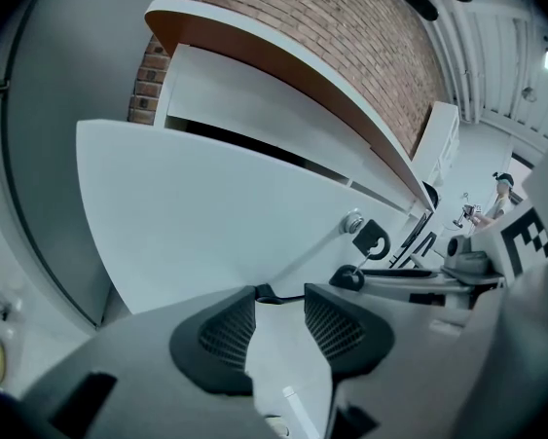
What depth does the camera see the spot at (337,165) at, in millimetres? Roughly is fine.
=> about 230 mm
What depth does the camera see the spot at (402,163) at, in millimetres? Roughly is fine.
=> about 213 mm
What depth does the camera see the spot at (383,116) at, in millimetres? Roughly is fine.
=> about 770 mm
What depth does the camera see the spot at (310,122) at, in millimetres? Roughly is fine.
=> about 171 mm
